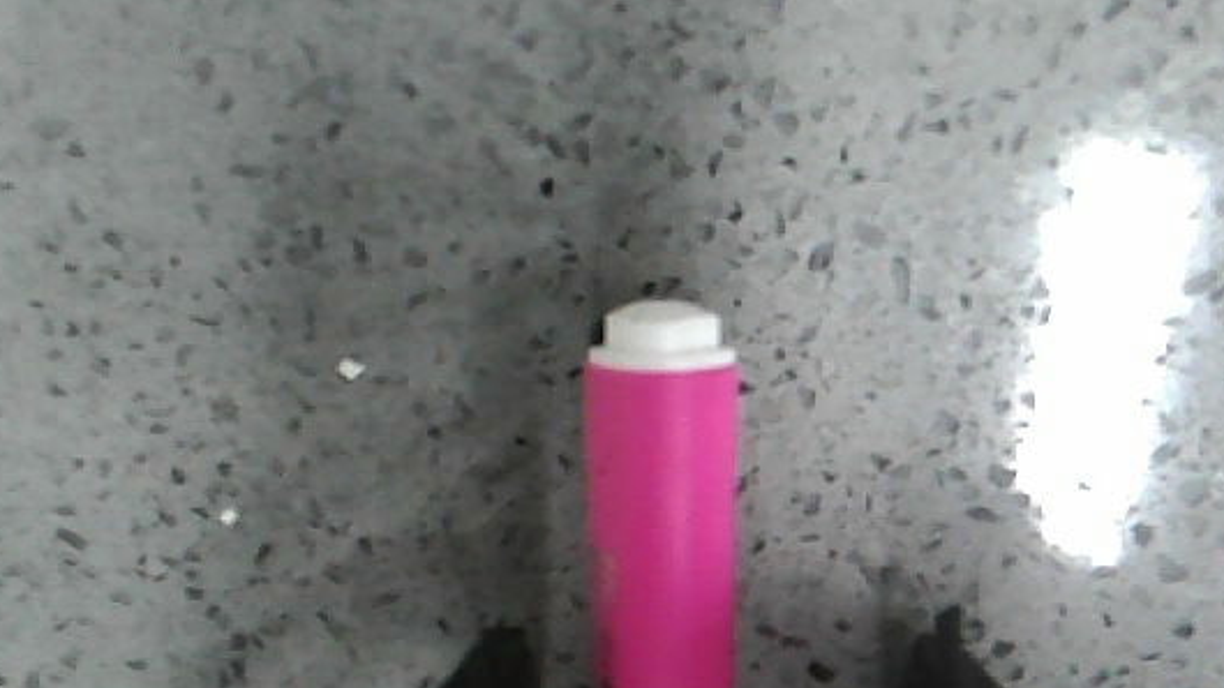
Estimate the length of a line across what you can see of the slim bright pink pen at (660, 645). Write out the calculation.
True size ~ 1.4 cm
Edge pixels: (599, 645), (733, 645)
Apparent size = 733 - 599 = 134 px
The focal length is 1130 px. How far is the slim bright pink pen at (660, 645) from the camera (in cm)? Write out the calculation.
Depth = focal length * true size / apparent size = 1130 * 1.4 / 134 = 11.8 cm
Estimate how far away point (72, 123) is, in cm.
13.1
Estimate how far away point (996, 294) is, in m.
0.125
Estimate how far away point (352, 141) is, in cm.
12.8
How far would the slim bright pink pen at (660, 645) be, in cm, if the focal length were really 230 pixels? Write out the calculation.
Depth = focal length * true size / apparent size = 230 * 1.4 / 134 = 2.4 cm
